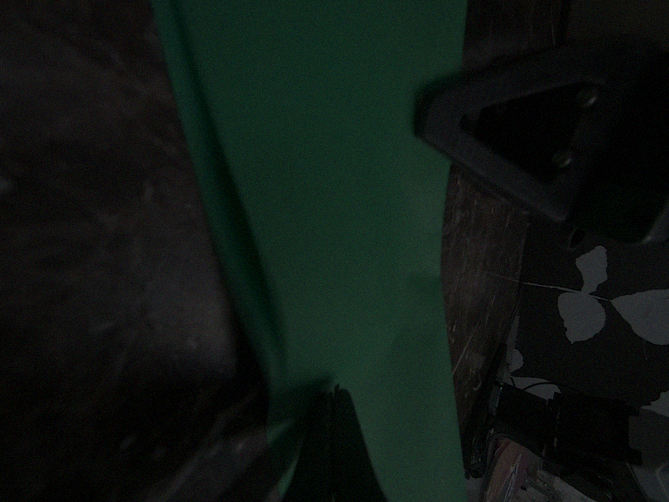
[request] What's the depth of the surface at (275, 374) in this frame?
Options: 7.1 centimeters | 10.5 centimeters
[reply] 7.1 centimeters
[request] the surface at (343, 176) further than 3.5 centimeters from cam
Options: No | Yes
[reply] Yes
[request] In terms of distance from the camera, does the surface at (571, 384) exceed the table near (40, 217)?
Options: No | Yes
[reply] Yes
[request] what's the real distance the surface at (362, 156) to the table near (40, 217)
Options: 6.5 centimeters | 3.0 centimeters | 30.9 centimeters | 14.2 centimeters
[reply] 6.5 centimeters
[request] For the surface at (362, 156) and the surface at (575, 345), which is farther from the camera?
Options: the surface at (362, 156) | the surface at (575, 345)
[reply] the surface at (575, 345)
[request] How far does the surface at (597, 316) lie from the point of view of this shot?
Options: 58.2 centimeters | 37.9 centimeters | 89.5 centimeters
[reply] 58.2 centimeters
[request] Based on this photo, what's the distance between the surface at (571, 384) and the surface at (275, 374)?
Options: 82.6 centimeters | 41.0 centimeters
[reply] 82.6 centimeters
